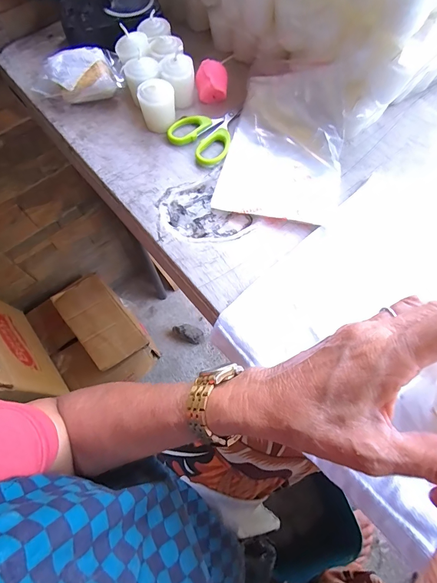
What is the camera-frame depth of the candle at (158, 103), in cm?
36.1
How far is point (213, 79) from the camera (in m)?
0.36
